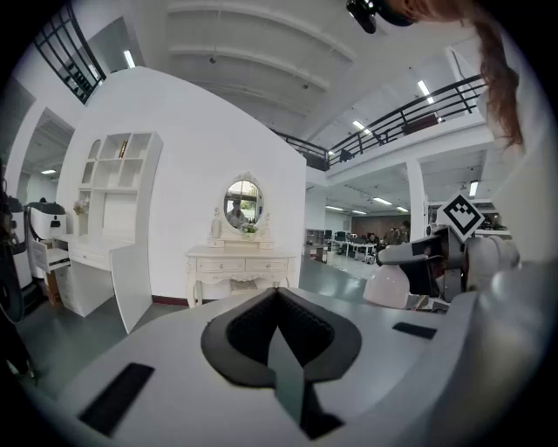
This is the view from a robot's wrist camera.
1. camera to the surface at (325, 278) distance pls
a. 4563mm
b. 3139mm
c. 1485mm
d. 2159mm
b
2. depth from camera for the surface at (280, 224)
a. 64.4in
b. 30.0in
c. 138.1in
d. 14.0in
a
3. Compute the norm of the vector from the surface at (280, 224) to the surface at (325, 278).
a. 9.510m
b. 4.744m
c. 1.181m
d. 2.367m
d
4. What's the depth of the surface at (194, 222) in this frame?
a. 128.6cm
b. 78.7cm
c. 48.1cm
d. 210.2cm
a
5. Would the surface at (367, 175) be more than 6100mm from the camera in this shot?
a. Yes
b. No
b
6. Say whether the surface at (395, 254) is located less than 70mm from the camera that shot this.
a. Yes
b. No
b
